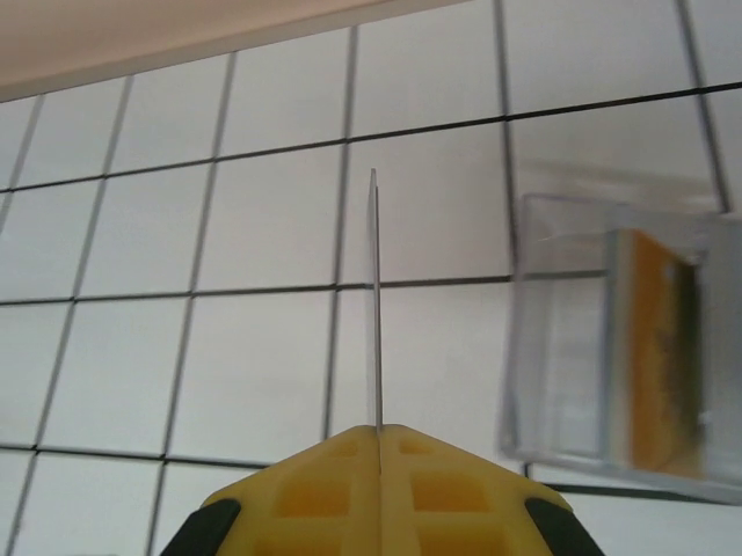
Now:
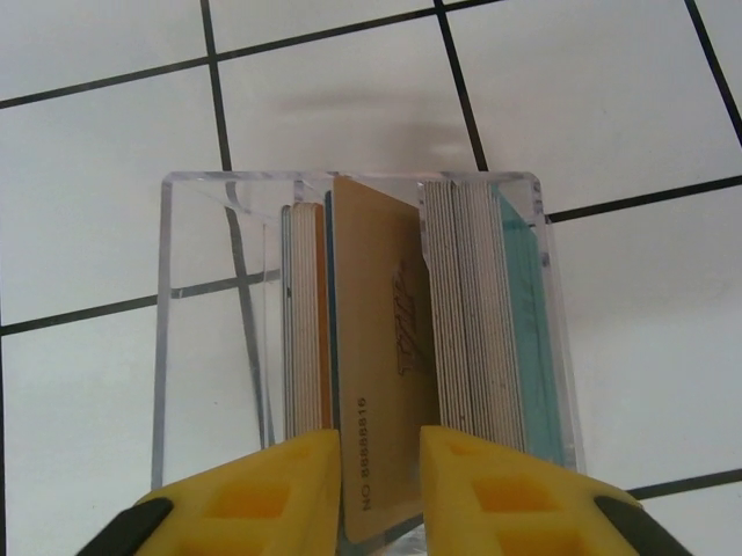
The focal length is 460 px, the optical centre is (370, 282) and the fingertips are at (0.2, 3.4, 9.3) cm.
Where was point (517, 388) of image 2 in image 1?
out of view
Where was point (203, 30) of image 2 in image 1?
[499, 97]
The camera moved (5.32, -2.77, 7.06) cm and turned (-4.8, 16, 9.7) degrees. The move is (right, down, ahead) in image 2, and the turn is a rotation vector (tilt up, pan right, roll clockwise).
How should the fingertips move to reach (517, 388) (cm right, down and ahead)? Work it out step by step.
Same point in image 1: out of view, so can't triangulate
Depth ≈ 9.0 cm
Right of the camera = (x − centre x) × depth / focal length = (517 − 370) × 9.0 / 460 = 2.9 cm
Down from the camera = (y − centre y) × depth / focal length = (388 − 282) × 9.0 / 460 = 2.1 cm
Offset = (right, down, depth) − fingertips = (2.9, 2.1, 9.0) − (0.2, 3.4, 9.3) = (2.7, -1.3, -0.3) cm
Would closing now pinch that exact spot? maybe
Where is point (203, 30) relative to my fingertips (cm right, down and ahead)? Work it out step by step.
Same point in image 1: (499, 97)
Lens distortion: small
Without the rotation = (499, 97) rotated by (4.8, -16, -9.7) degrees = (334, 48)
Disparity in x = 334 − 203 = 131 px
Pixels from centre = 334 − 370 = -36 px
Depth = (focal length × move right − pixels from centre × move ahead) / disparity = (460 × 5.32 − (-36) × 7.06) / 131 = (2447.2 − (-254.16)) / 131 = 2701.36 / 131 = 20.6 cm
Right of the camera ≈ -7.6 cm
Down from the camera ≈ -11.5 cm
Offset = (right, down, depth) − fingertips = (-7.6, -11.5, 20.6) − (0.2, 3.4, 9.3) = (-7.8, -14.9, 11.3) cm
Would closing now pinch that exact spot? no
